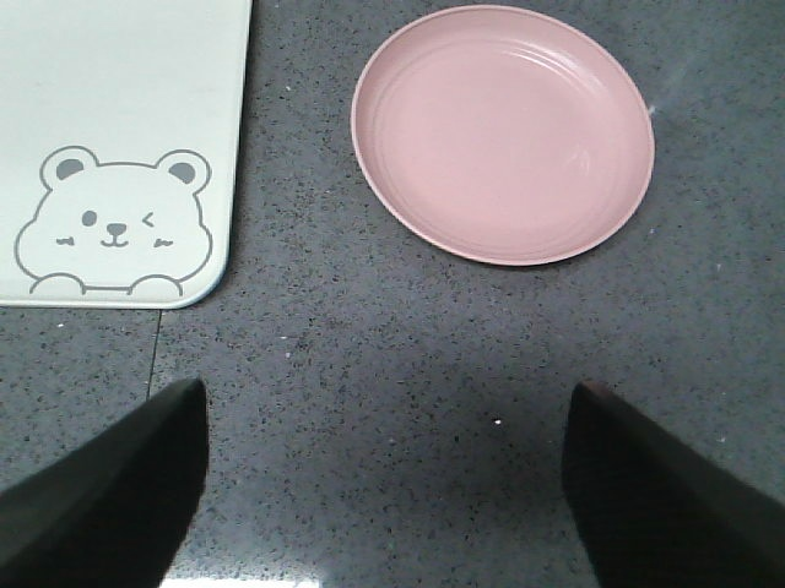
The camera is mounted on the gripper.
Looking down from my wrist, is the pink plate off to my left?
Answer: No.
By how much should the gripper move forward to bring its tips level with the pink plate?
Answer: 13.0 in.
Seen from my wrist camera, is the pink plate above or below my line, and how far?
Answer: 0.4 in up.
